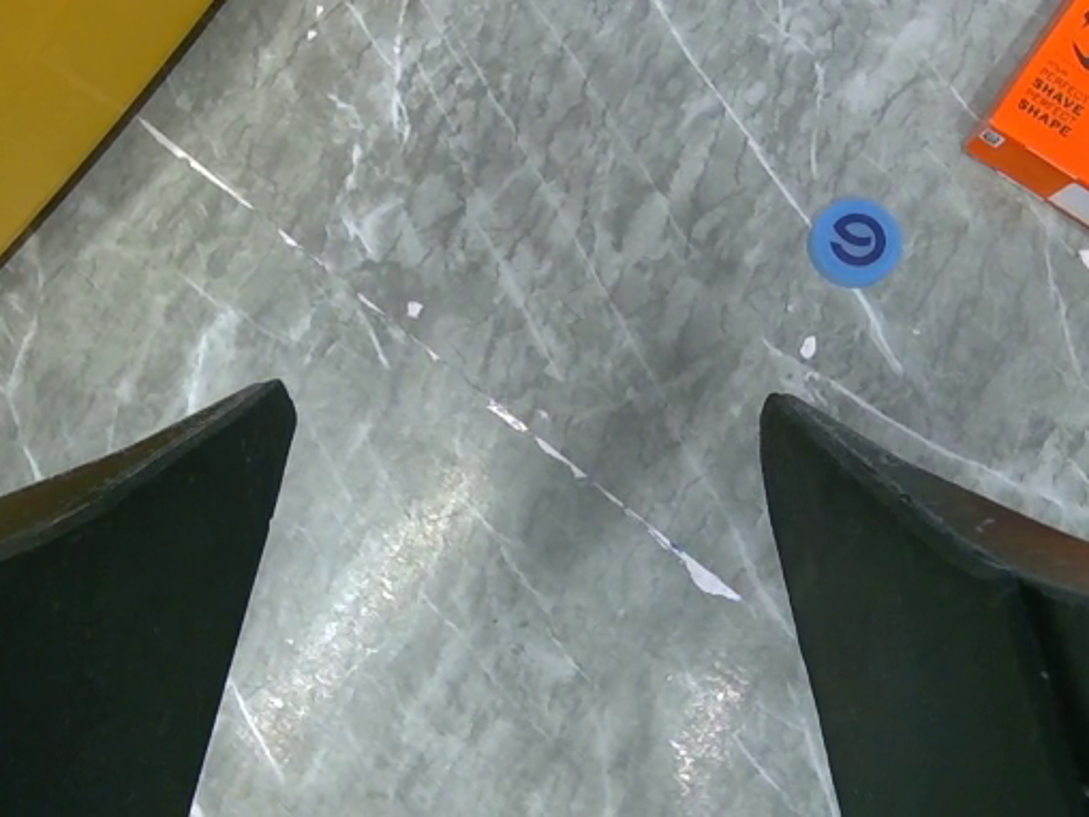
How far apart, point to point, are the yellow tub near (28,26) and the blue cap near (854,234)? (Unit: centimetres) Looks like 27.7 centimetres.
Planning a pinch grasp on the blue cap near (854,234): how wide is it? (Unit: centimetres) The blue cap near (854,234): about 3.4 centimetres.
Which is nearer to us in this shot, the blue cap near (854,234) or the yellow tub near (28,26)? The yellow tub is the nearer one.
